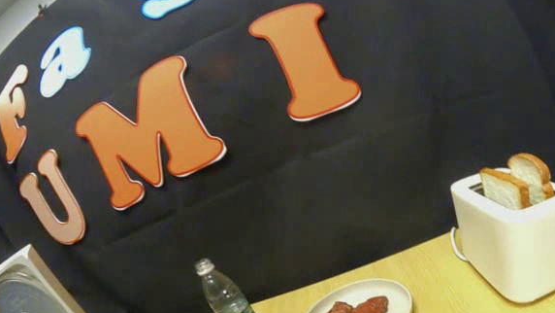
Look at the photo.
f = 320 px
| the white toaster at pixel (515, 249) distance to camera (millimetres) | 256 |
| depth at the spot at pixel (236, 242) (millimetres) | 683 |
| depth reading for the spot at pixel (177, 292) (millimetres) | 729 |
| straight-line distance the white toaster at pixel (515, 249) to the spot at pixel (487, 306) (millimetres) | 122 |
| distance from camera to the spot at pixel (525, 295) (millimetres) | 252 |
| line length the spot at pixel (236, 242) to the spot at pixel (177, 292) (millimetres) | 255 |
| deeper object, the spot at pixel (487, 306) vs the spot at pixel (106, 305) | spot at pixel (106, 305) |
